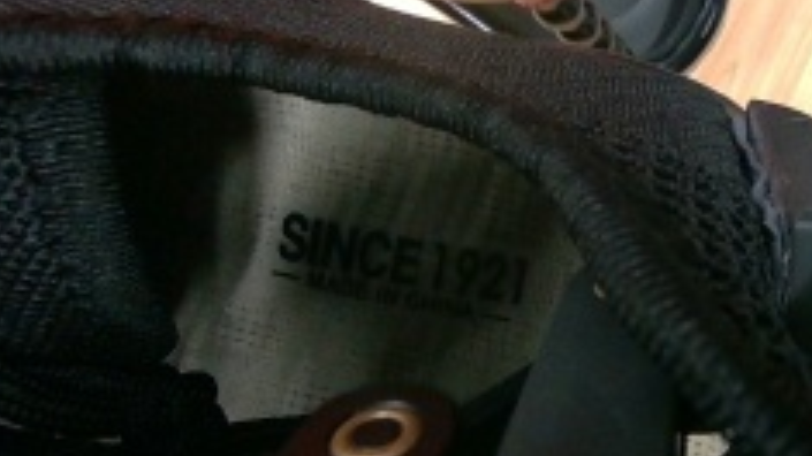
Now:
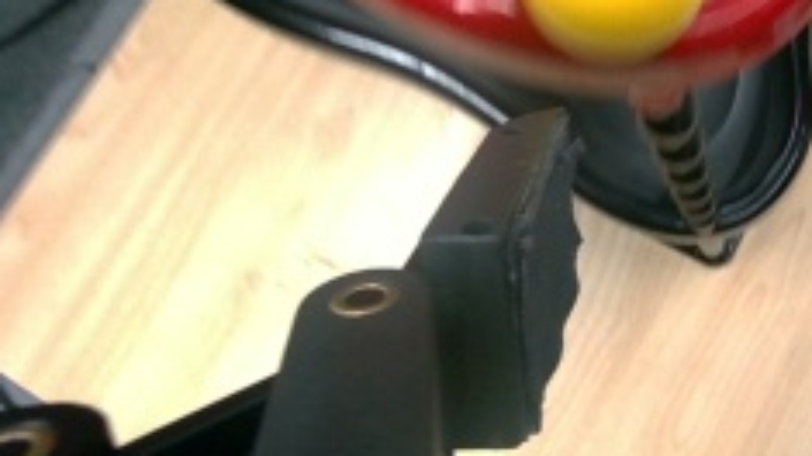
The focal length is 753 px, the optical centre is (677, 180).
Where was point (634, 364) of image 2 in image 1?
hidden
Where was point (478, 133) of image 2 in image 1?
out of view
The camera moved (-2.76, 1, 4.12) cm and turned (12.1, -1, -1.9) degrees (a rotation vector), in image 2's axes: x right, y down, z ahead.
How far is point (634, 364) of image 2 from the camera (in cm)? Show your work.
In image 1: hidden, so can't triangulate
Depth by eye: about 43.9 cm
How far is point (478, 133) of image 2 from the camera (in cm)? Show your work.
In image 1: out of view, so can't triangulate
Depth by eye: about 47.8 cm
